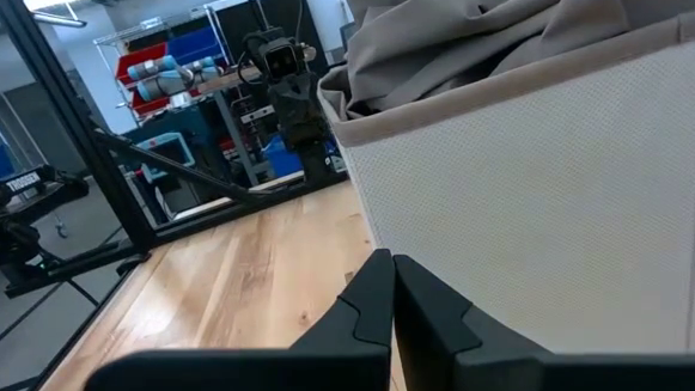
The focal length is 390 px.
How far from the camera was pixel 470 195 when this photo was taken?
0.523 feet

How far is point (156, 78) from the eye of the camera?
8.152 ft

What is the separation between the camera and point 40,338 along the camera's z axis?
7.572 feet

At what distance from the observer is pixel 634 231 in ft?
0.563

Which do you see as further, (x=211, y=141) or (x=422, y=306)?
(x=211, y=141)

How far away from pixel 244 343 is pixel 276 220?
0.309m

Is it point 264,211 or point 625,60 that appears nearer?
point 625,60

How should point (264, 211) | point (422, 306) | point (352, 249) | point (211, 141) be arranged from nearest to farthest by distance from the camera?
point (422, 306)
point (352, 249)
point (264, 211)
point (211, 141)

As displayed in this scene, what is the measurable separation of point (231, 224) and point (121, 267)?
0.206 metres

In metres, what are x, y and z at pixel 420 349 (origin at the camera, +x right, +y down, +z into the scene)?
(0.014, 0.030, 0.074)

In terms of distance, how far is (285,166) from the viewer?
2.252 m

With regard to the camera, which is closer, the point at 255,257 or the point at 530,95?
the point at 530,95

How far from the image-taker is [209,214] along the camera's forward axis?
0.791 meters

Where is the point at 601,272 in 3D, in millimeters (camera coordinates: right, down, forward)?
(120, 36, 179)

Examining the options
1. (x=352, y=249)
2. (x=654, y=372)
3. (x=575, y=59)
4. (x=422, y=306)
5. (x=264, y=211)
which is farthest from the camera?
(x=264, y=211)

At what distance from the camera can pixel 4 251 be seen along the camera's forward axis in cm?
73.3

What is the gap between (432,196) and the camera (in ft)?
0.520

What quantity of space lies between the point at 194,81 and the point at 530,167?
281.6 centimetres

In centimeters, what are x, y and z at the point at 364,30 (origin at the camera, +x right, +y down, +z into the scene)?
(0.8, -7.9, 18.5)

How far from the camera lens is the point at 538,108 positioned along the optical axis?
147 millimetres

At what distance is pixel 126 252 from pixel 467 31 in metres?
0.781

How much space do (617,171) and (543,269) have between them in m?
0.053
